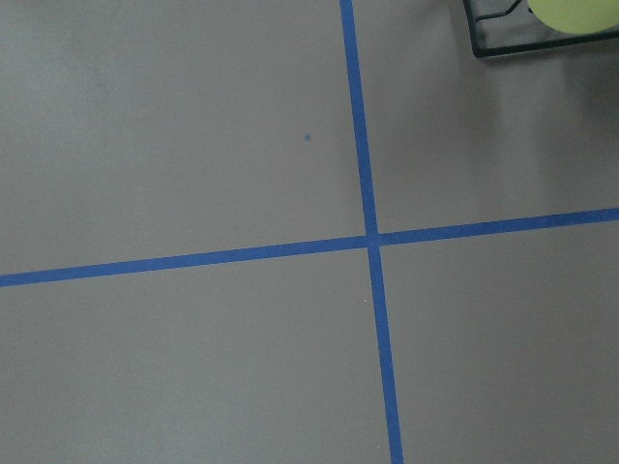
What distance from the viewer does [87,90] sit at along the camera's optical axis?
0.388 meters

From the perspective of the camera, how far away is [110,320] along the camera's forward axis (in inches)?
15.29

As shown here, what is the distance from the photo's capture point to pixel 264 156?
37.9 centimetres

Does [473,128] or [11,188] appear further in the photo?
[11,188]

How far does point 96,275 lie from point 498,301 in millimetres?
341

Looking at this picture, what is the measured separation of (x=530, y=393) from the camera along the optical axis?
367mm

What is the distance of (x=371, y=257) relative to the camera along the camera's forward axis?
0.374 meters

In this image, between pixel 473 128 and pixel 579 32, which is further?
pixel 473 128

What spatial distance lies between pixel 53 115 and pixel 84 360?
0.215 m

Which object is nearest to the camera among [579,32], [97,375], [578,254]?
[579,32]

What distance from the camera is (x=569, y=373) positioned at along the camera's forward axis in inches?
14.34

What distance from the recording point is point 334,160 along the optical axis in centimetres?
37.5

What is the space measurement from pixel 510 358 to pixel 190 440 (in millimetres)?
278

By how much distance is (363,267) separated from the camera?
1.228 feet

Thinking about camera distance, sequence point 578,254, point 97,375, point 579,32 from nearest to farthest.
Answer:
point 579,32 → point 578,254 → point 97,375

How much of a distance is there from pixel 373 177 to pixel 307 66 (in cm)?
10.9

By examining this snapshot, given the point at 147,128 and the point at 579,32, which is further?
the point at 147,128

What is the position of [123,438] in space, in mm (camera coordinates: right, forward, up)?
(-162, 389, -178)

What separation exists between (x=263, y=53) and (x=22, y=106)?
21.7cm

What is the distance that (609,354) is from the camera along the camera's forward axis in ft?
1.188

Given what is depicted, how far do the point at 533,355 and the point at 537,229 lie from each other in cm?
10.3

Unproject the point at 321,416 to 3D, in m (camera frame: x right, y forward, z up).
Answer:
(0.010, 0.378, -0.154)

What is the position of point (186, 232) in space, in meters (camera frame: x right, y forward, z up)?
(-0.105, 0.383, 0.001)
